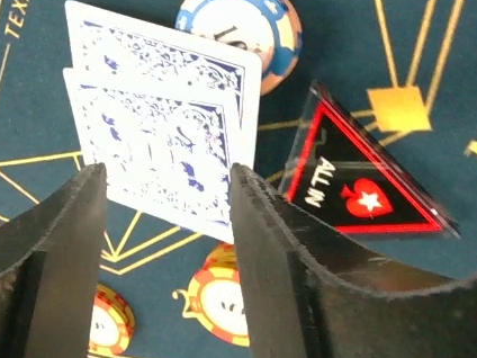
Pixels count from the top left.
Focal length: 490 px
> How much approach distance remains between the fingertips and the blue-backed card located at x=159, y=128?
4.7 centimeters
